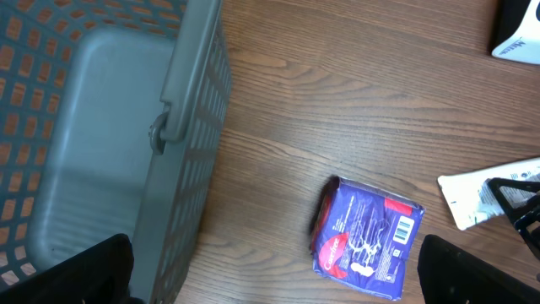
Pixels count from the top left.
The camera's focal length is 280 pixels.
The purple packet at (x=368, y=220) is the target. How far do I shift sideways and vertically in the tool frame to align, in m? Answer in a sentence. The sideways and vertical offset from the gripper's axis to the purple packet at (x=368, y=220) is 0.124 metres right and 0.158 metres down.
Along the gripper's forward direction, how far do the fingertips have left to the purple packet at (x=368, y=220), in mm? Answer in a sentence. Counting only the direction the gripper points, the purple packet at (x=368, y=220) is ahead of the jaw tips by 204 millimetres.
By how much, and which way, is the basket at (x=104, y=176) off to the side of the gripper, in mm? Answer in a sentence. Centering the tool tip on the basket at (x=104, y=176) calls for a sideways translation of 253 millimetres left.
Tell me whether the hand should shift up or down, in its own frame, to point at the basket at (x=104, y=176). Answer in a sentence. For pointing at the basket at (x=104, y=176), the required vertical shift in the end effector's frame is down.
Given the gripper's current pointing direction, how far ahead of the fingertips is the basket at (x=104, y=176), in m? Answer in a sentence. The fingertips would draw even with the basket at (x=104, y=176) after a forward move of 0.283 metres.
